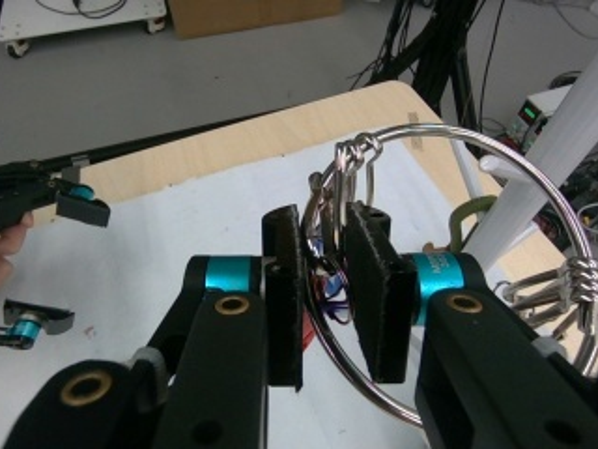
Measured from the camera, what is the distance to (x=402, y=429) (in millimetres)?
303

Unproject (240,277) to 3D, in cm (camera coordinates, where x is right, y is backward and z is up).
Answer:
(-1.2, -8.3, -1.1)

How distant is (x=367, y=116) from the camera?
521 millimetres

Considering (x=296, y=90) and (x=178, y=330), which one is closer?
(x=178, y=330)

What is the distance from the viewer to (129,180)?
17.85 inches

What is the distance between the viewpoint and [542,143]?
0.183 metres

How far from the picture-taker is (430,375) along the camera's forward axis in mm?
73

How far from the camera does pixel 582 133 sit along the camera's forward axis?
17.1 centimetres

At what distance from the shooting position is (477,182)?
0.799ft

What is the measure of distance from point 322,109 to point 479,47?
145.0cm

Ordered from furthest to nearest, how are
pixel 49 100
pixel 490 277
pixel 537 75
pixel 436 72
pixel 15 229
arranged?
pixel 537 75, pixel 49 100, pixel 436 72, pixel 490 277, pixel 15 229

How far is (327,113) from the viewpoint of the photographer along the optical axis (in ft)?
1.717

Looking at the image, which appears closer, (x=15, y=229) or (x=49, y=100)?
(x=15, y=229)

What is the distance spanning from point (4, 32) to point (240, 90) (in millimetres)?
959

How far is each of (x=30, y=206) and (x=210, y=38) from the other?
1.536 meters

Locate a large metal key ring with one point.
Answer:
[481,169]

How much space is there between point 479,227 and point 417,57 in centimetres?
108.7

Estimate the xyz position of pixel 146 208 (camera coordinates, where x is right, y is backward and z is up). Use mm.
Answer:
(-157, -412, 16)
